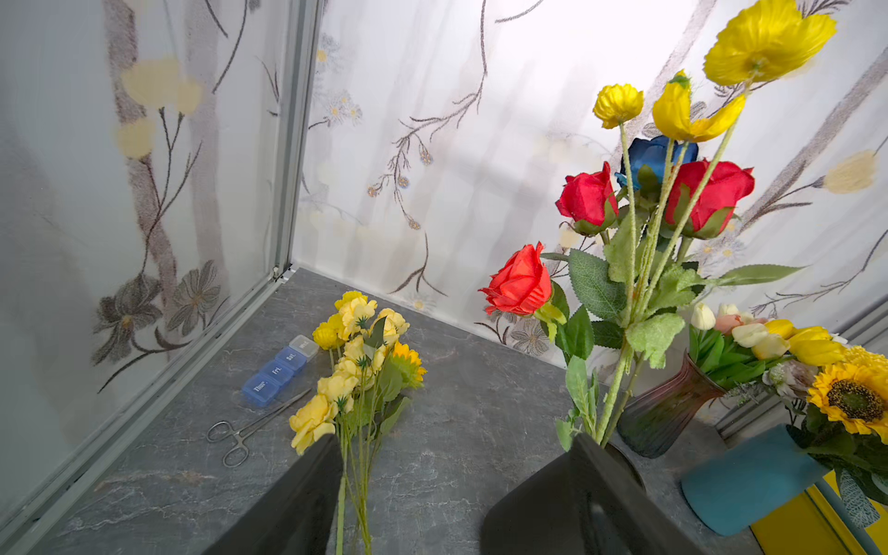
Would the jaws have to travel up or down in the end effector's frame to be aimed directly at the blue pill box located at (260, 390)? Move down.
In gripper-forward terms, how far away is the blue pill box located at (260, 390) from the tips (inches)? It's 9.5in.
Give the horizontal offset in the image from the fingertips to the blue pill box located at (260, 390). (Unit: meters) Around 0.254m to the left.
